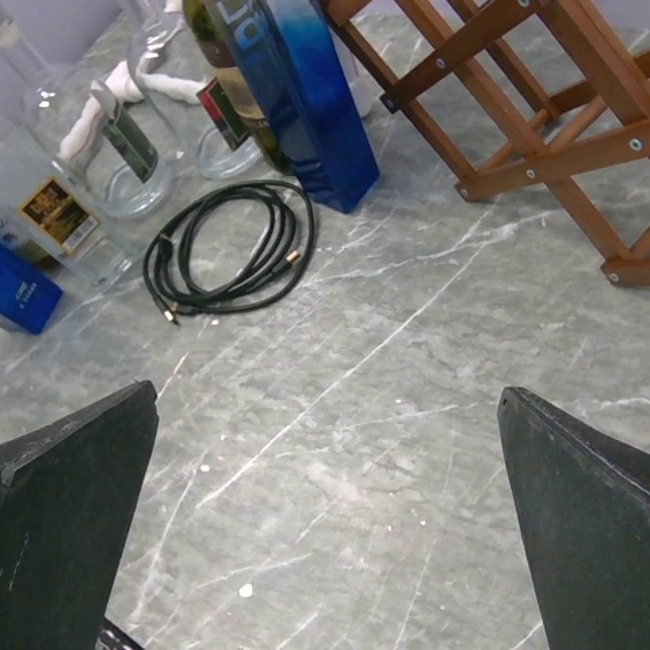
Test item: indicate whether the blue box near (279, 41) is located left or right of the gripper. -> From what I can see, left.
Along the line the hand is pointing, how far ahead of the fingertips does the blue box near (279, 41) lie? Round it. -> 38 centimeters or so.
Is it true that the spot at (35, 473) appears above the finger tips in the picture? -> No.
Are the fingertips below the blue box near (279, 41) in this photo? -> Yes.
